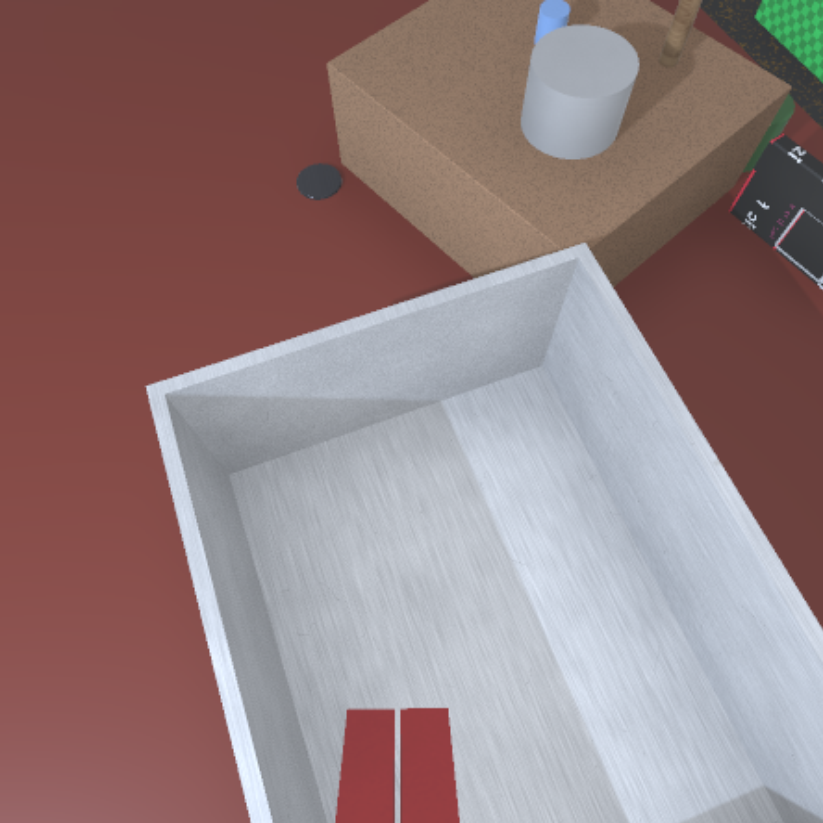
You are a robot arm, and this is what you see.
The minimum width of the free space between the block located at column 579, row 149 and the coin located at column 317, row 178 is 6 millimetres.
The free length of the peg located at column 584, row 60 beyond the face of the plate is 30 millimetres.
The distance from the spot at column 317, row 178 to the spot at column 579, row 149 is 150 millimetres.
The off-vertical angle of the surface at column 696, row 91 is 90 degrees.
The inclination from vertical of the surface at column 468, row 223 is 0 degrees.
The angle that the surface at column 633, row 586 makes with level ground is 0 degrees.
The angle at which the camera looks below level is 64 degrees.
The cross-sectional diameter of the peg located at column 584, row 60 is 43 millimetres.
